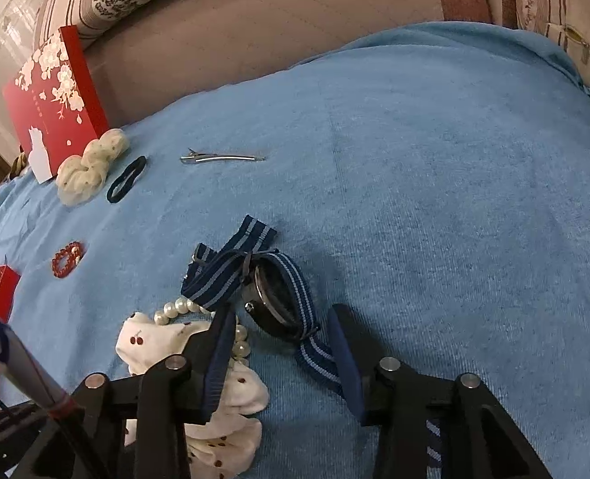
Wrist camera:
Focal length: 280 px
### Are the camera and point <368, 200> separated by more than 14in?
No

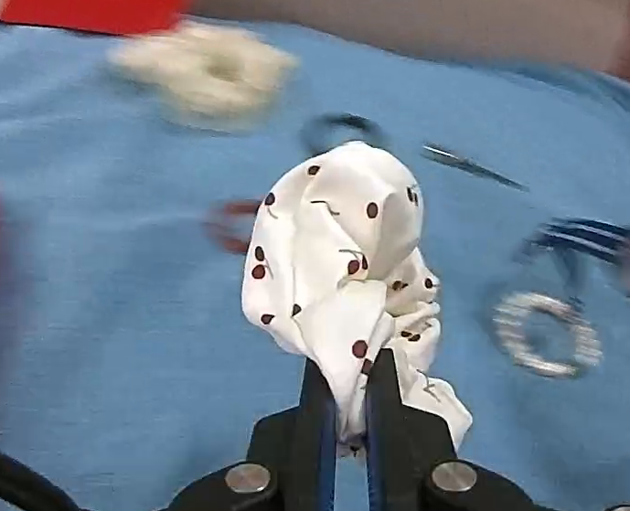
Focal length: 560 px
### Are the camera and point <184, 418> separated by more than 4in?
Yes

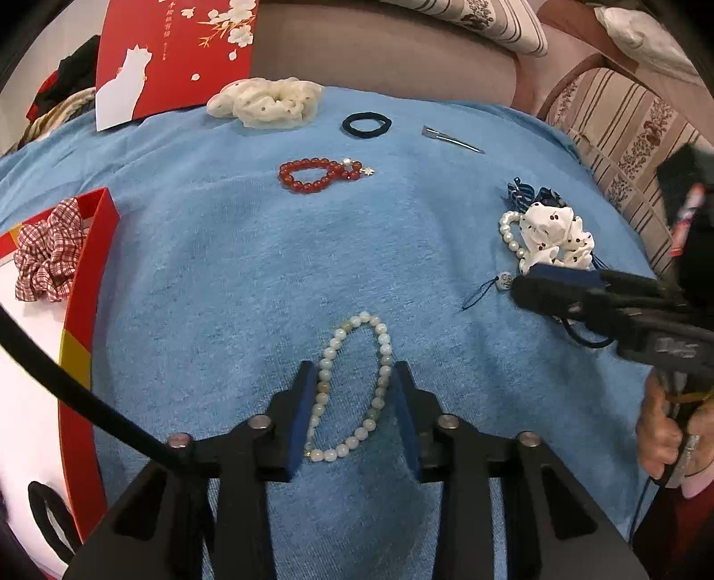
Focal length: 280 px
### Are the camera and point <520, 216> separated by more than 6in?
Yes

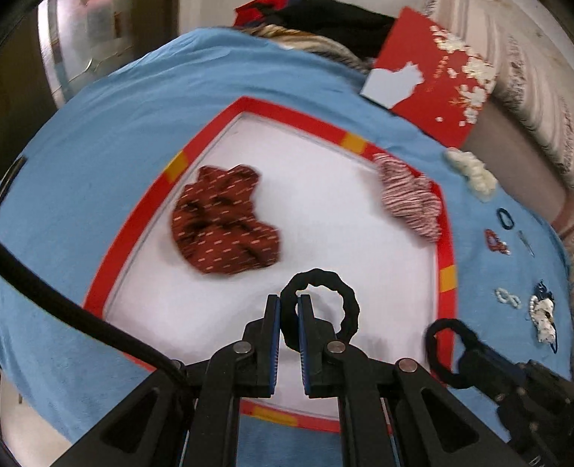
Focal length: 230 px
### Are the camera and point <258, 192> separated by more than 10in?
No

